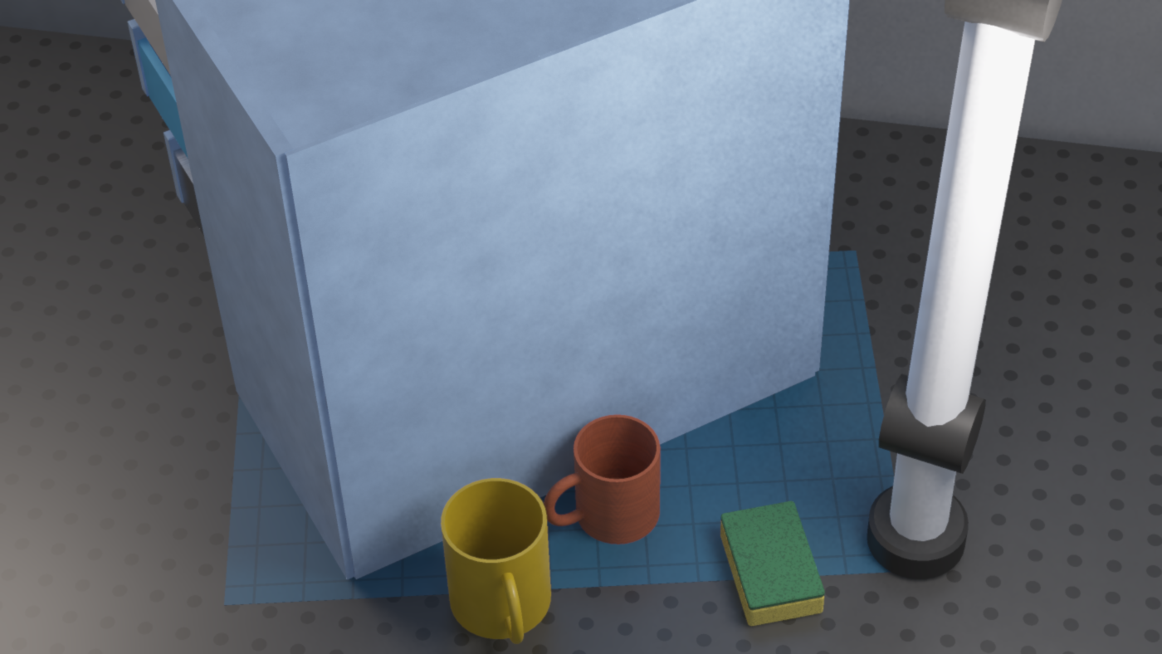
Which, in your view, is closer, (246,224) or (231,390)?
(246,224)

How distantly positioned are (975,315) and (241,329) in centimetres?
63.8

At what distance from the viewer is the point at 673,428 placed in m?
2.108

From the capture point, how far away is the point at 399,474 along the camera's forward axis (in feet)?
6.406

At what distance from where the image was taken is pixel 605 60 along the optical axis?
5.698ft

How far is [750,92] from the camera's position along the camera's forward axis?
1.845 meters

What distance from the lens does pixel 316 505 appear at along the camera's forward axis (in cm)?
201.9

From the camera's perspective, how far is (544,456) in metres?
2.037

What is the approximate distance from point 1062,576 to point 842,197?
48.8 cm

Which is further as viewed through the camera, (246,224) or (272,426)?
(272,426)

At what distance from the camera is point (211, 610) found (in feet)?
6.576

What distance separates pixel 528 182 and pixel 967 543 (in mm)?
542

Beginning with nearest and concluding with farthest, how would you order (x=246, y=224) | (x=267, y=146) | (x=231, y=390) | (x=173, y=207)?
1. (x=267, y=146)
2. (x=246, y=224)
3. (x=231, y=390)
4. (x=173, y=207)

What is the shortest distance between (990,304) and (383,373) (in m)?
0.661

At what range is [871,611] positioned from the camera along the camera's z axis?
6.521 ft

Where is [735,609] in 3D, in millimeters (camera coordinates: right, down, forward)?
(132, 242, 1992)

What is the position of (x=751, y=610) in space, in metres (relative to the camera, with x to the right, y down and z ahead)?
(0.144, 0.239, 1.963)
